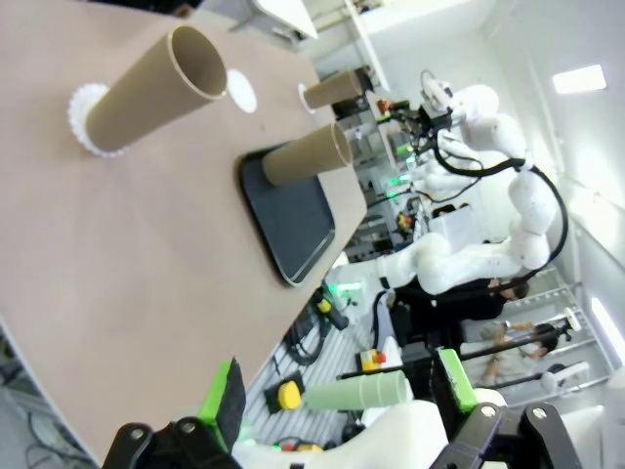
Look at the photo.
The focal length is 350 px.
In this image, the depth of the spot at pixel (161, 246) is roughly 16.1in.
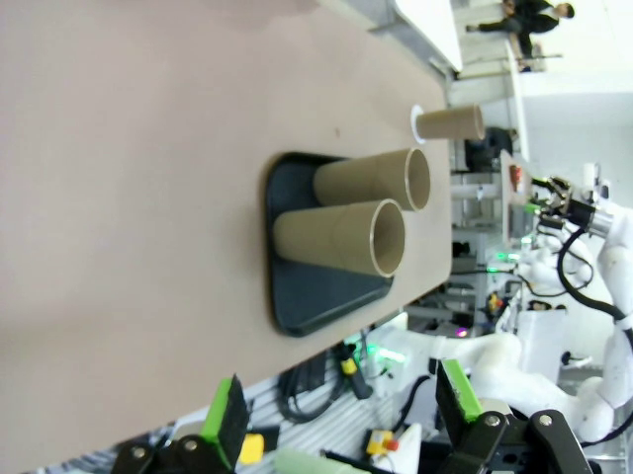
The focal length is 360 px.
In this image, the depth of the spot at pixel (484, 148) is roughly 119.6in.
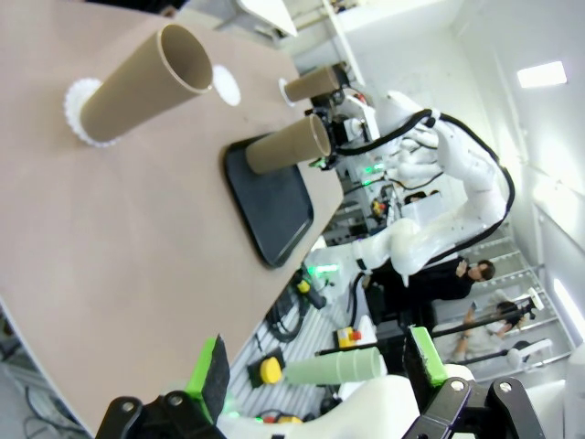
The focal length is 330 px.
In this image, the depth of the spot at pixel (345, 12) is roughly 132.7in.
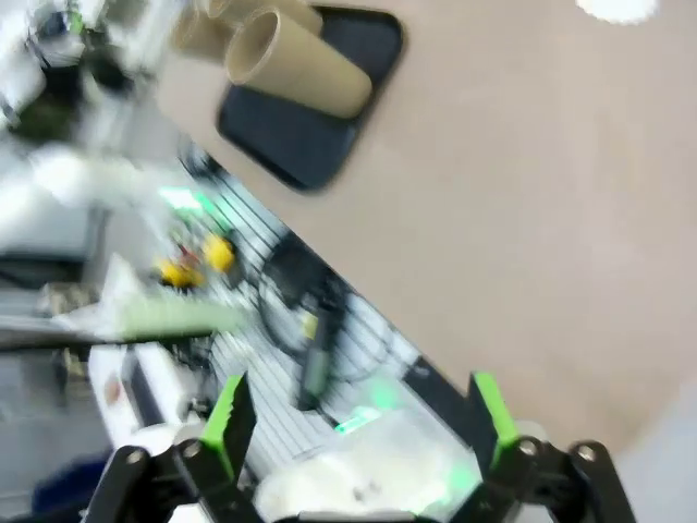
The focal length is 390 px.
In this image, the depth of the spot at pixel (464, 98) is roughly 14.3in.
